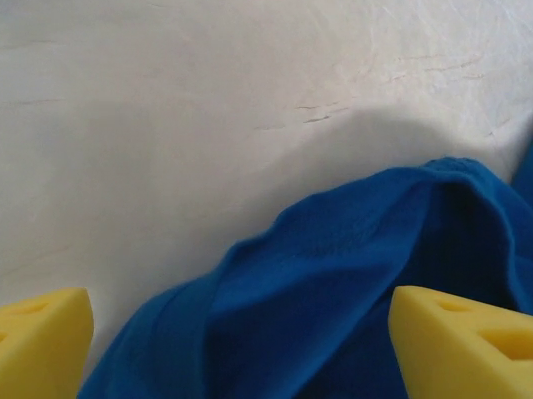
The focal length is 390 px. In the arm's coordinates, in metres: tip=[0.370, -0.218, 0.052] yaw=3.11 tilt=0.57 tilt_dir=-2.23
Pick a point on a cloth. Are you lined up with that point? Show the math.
Cloth: at (286, 321)
Spot straight below the gripper: (216, 285)
Error right in the image ≈ 0.020 m
Error up in the image ≈ -0.011 m
Image right, in the arm's axes = (cos(yaw), sin(yaw)) = (cos(3.11), sin(3.11)) = (-1.000, 0.032)
Image up, in the arm's axes = (-sin(yaw), cos(yaw)) = (-0.032, -1.000)
Move = error right × image right + error up × image up = 0.020 × (-1.000, 0.032) + (-0.011) × (-0.032, -1.000) = (-0.020, 0.012) m
Target = tip + move = (0.370, -0.218) + (-0.020, 0.012) = (0.350, -0.206) m
Distance to move = √((-0.020)² + 0.012²) = 0.023 m
Lined up (within 0.02 m)? 0.023 ≥ 0.02, so no
